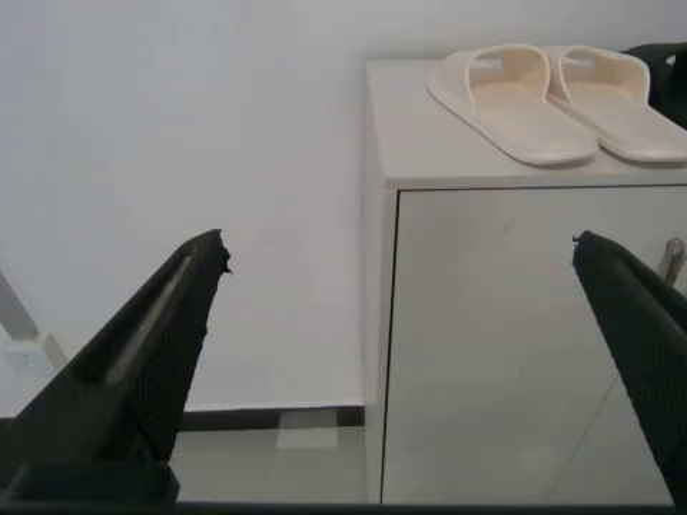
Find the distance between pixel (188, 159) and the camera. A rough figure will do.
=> 56 cm
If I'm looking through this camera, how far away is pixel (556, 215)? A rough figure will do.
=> 31 cm
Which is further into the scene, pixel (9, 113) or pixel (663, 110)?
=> Pixel (9, 113)
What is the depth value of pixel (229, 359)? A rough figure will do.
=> 77 cm
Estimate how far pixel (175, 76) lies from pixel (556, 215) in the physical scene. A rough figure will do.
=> 41 cm
